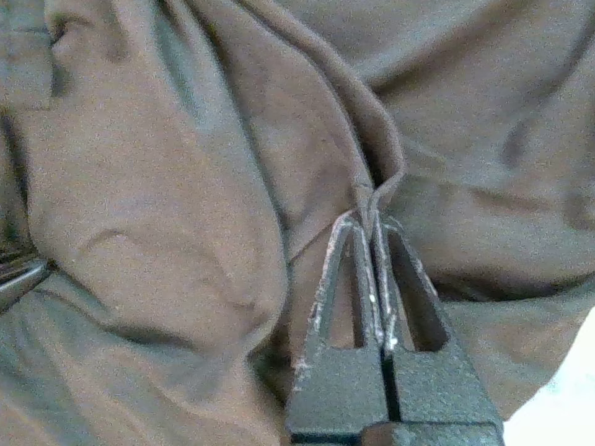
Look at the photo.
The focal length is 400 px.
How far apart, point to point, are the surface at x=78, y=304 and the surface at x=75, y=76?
They're about 8.8 centimetres apart.

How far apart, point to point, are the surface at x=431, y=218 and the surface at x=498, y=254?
They're about 2.3 centimetres apart.

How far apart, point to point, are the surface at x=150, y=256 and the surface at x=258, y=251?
They're about 4.4 centimetres apart.

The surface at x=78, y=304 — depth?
Roughly 16.8 centimetres.

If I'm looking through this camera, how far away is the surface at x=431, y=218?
The camera is 12.4 centimetres from the surface at x=431, y=218.

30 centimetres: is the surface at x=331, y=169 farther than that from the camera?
No

